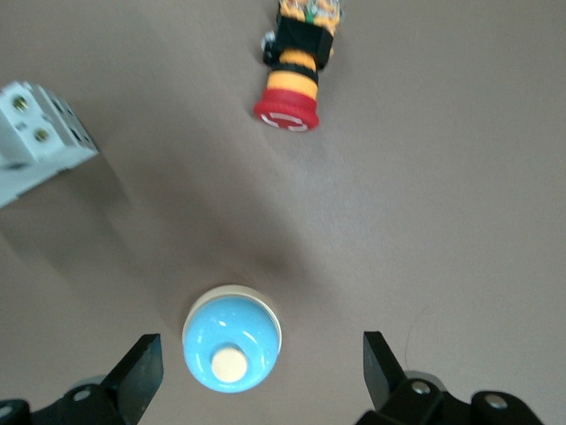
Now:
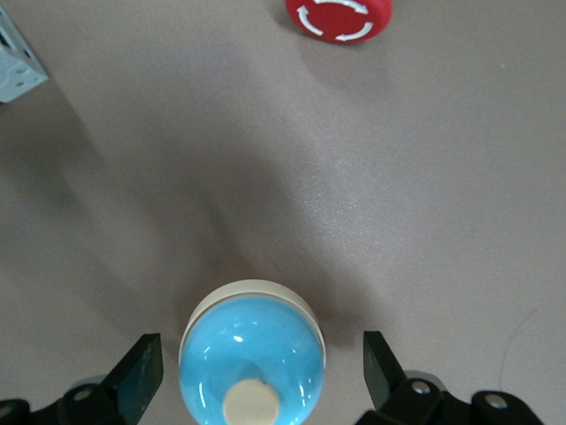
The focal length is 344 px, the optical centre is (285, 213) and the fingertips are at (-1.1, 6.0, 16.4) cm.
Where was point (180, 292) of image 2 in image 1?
[183, 294]
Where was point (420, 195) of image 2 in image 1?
[348, 226]
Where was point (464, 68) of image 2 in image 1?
[375, 143]
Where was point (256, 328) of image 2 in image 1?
[235, 317]
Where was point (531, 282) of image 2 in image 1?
[425, 286]
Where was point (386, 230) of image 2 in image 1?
[325, 250]
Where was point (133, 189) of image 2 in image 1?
[153, 225]
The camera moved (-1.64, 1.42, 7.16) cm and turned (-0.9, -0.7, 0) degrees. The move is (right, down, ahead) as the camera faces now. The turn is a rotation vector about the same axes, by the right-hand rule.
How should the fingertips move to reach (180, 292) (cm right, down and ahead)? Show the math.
Match in image 1: (183, 294)
Lens distortion: small
With the camera's turn undone = (183, 294) rotated by (0.9, 0.7, 0) degrees = (188, 288)
Shift in x = 188 - 180 = 8 px, too small to triangulate
Depth ~ 15.1 cm
Right of the camera = (x - centre x) * depth / focal length = (180 - 285) * 15.1 / 344 = -4.6 cm
Down from the camera = (y - centre y) * depth / focal length = (292 - 213) * 15.1 / 344 = 3.5 cm
Offset = (right, down, depth) - fingertips = (-4.6, 3.5, 15.1) - (-1.1, 6.0, 16.4) = (-3.5, -2.5, -1.3) cm
Would closing now pinch that exact spot? no
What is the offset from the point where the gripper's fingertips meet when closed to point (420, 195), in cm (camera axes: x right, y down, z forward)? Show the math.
Match in image 1: (348, 226)
Lens distortion: small
With the camera's turn undone = (348, 226) rotated by (0.9, 0.7, 0) degrees = (352, 221)
Shift in x = 352 - 420 = -68 px
Pixels from centre = 352 - 285 = 67 px
Depth = (focal length * move right - pixels from centre * move ahead) / shift = (344 * (-1.64) - 67 * 7.16) / (-68) = (-564.16 - 479.72) / (-68) = -1043.88 / (-68) = 15.4 cm
Right of the camera = (x - centre x) * depth / focal length = (420 - 285) * 15.4 / 344 = 6.0 cm
Down from the camera = (y - centre y) * depth / focal length = (195 - 213) * 15.4 / 344 = -0.8 cm
Offset = (right, down, depth) - fingertips = (6.0, -0.8, 15.4) - (-1.1, 6.0, 16.4) = (7.1, -6.8, -1.0) cm
Would closing now pinch that exact spot? no
